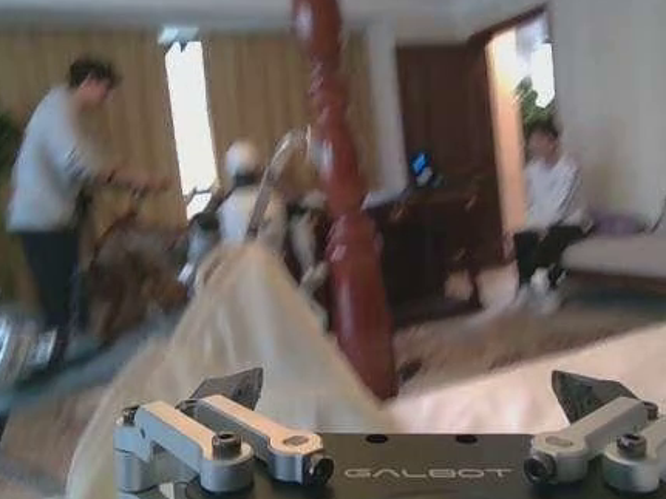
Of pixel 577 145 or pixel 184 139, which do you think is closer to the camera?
pixel 577 145

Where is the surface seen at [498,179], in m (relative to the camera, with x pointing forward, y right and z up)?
(5.285, 1.471, 0.619)

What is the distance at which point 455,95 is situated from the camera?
5.104 meters

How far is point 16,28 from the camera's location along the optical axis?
14.730ft

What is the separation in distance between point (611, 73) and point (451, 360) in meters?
2.390

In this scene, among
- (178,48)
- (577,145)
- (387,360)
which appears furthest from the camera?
(178,48)

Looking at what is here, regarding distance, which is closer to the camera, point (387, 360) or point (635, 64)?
point (387, 360)

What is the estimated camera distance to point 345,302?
99.9 cm

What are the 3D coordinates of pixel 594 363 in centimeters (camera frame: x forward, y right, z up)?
(86.5, 38.5, -16.9)

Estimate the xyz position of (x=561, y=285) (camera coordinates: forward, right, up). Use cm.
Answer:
(390.8, 151.5, -23.6)

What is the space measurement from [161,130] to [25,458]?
3123 millimetres

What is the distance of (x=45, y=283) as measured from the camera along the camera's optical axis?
300.6 centimetres

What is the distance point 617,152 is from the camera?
3.994 metres

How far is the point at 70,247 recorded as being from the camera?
3.017 m

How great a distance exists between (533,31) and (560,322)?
2.443m

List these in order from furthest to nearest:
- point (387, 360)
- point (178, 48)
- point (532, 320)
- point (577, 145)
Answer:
point (178, 48), point (577, 145), point (532, 320), point (387, 360)

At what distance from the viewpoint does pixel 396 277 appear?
3.839 metres

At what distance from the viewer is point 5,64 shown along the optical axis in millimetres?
4477

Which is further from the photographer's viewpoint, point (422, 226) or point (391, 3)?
point (391, 3)

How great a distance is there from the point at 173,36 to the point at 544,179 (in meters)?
3.227

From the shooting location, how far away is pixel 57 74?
4.594 m

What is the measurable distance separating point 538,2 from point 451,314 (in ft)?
8.283

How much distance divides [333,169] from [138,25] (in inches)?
170.15
